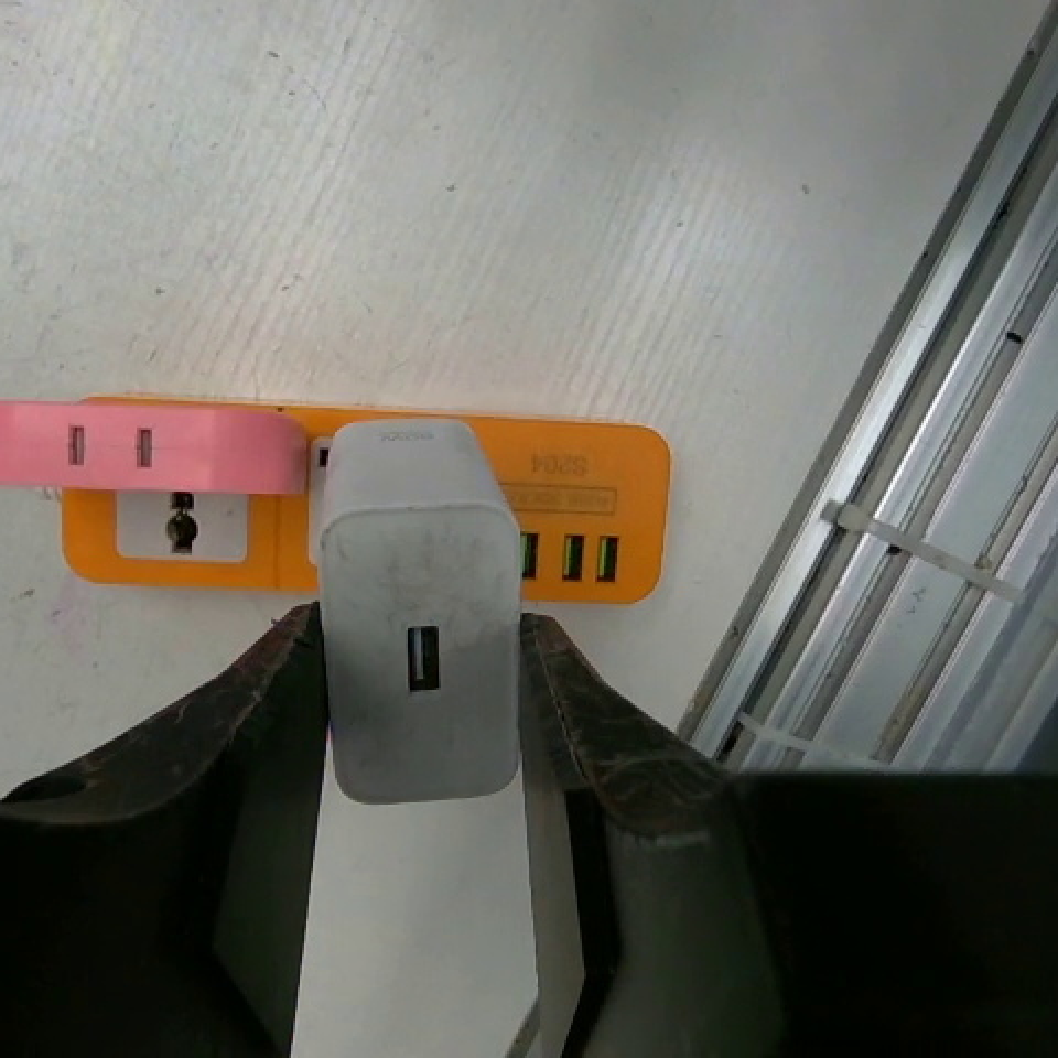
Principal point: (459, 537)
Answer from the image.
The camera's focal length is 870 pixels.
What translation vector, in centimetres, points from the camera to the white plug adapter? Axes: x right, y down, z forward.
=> [-0.6, 0.0, 13.3]
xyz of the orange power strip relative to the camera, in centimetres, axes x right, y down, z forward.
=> [3.4, -1.4, 23.1]
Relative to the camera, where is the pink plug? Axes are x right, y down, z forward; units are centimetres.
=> [-8.3, -1.8, 16.4]
